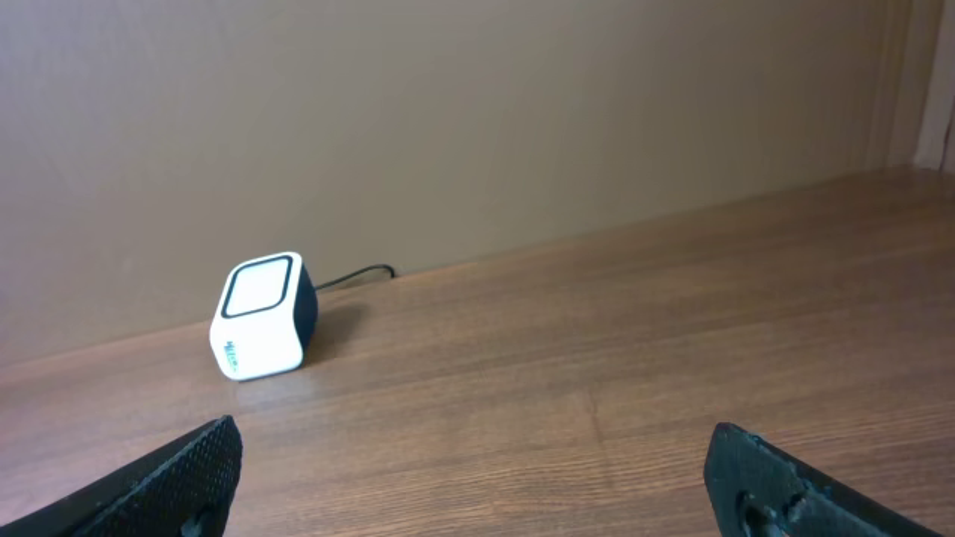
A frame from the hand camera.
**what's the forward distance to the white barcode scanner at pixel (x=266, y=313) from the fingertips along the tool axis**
approximately 346 mm

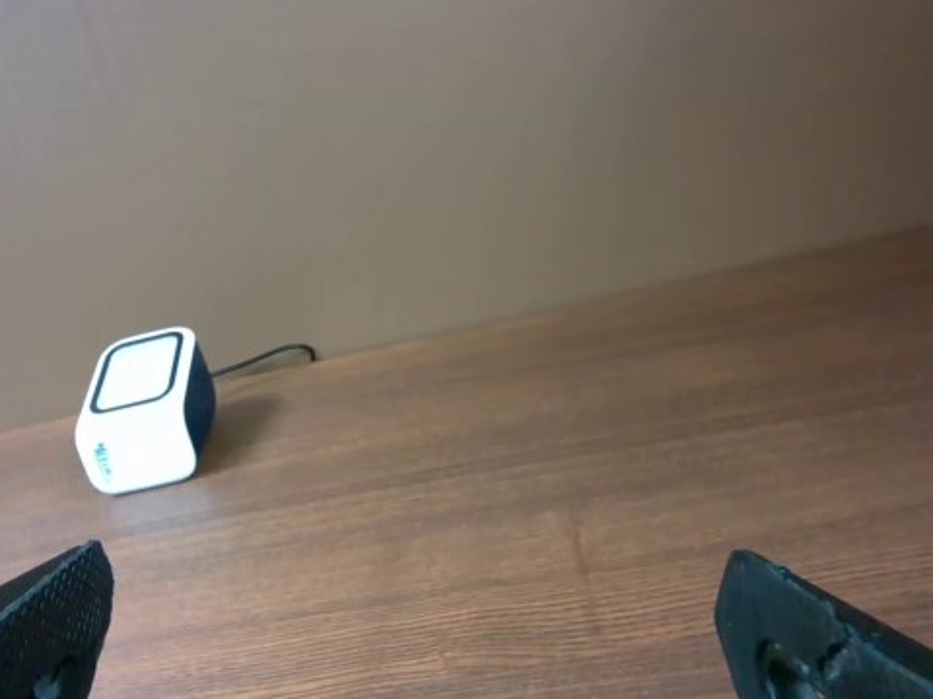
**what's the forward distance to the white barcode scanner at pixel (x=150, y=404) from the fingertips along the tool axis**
approximately 350 mm

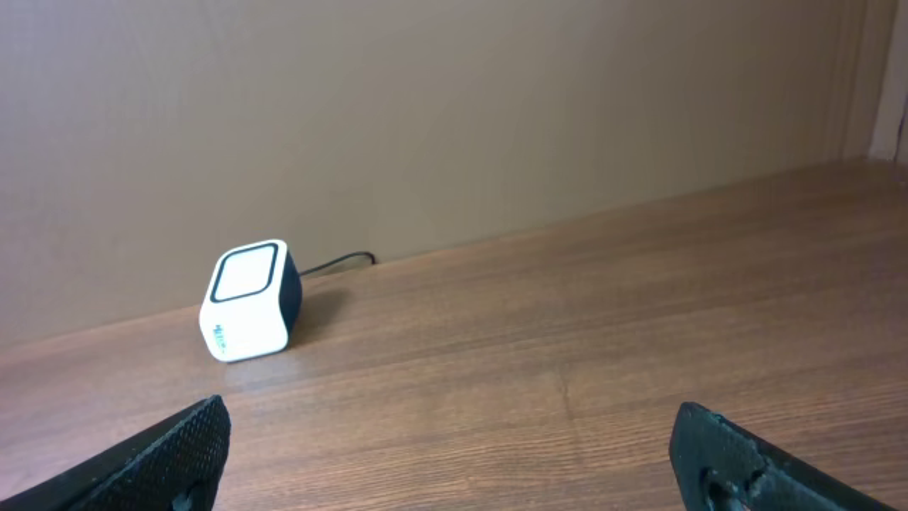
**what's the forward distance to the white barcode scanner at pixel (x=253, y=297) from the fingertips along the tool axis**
approximately 347 mm

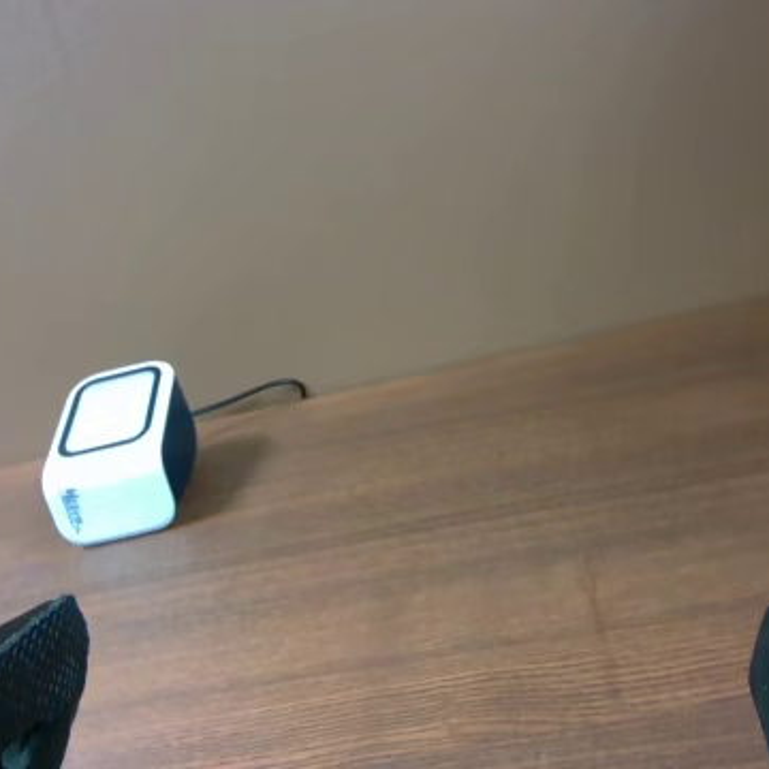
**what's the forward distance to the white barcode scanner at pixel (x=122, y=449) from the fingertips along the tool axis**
approximately 346 mm

